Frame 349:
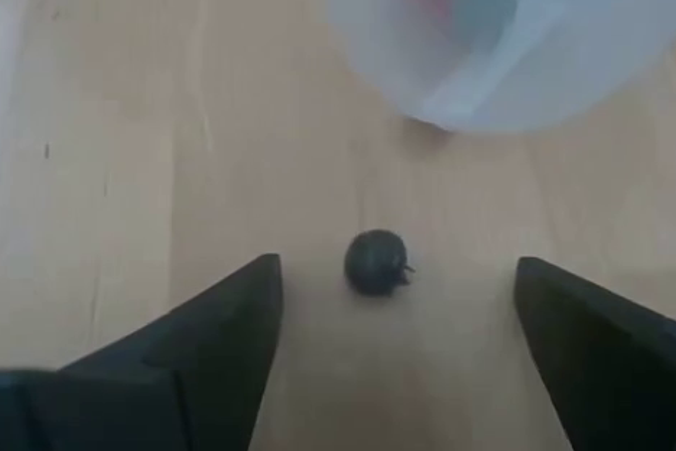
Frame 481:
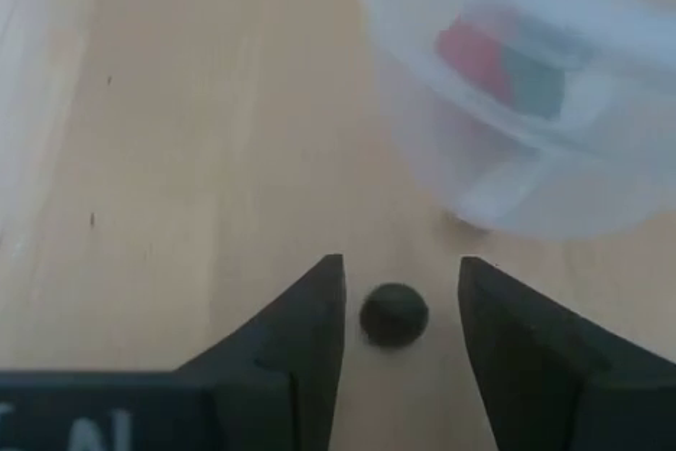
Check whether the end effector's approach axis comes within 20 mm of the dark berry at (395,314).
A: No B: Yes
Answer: B
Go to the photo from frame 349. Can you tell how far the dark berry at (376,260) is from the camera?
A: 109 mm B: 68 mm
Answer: A
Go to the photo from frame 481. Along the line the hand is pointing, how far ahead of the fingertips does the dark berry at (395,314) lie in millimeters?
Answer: 6 mm.
